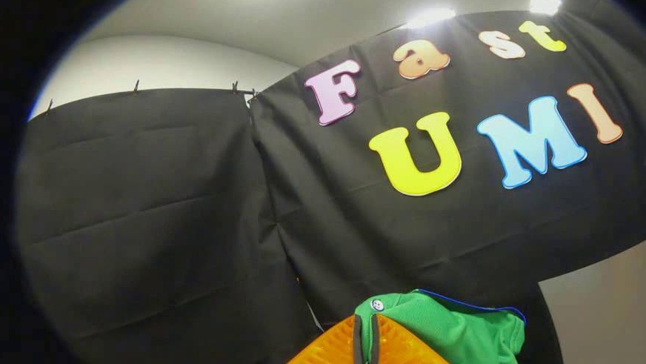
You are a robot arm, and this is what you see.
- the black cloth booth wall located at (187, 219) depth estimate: 28 inches
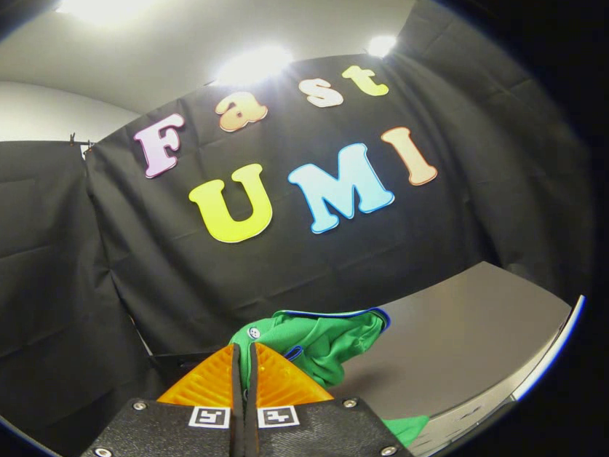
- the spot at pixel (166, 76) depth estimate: 64 inches
